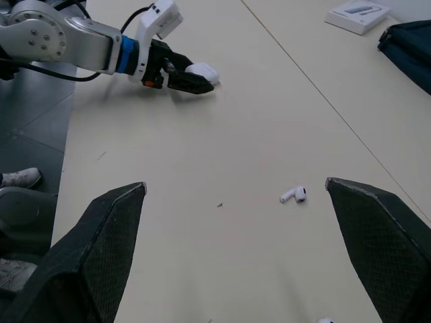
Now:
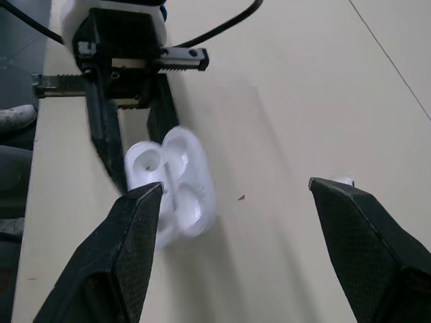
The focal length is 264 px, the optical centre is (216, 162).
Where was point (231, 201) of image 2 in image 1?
[212, 207]
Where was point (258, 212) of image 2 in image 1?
[233, 214]
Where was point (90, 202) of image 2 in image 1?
hidden
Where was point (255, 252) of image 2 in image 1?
[231, 242]
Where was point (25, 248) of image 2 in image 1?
hidden
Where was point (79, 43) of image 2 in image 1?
moved
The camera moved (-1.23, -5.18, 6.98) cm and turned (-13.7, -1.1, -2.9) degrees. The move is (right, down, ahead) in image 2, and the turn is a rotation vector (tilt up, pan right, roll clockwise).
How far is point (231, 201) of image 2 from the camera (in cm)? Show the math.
In image 1: (212, 207)
Lens distortion: small
With the camera's turn undone = (212, 207) rotated by (13.7, 1.1, 2.9) degrees = (216, 143)
Shift in y = 143 - 201 = -58 px
Pixels from centre = 143 - 162 = -19 px
Depth = (focal length × move down - pixels from centre × move ahead) / shift = (264 × (-5.18) - (-19) × 6.98) / (-58) = (-1367.52 - (-132.62)) / (-58) = -1234.9 / (-58) = 21.3 cm
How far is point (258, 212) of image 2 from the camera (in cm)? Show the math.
In image 1: (233, 214)
Lens distortion: small
With the camera's turn undone = (233, 214) rotated by (13.7, 1.1, 2.9) degrees = (237, 151)
Shift in y = 151 - 212 = -61 px
Pixels from centre = 151 - 162 = -11 px
Depth = (focal length × move down - pixels from centre × move ahead) / shift = (264 × (-5.18) - (-11) × 6.98) / (-61) = (-1367.52 - (-76.78)) / (-61) = -1290.74 / (-61) = 21.2 cm
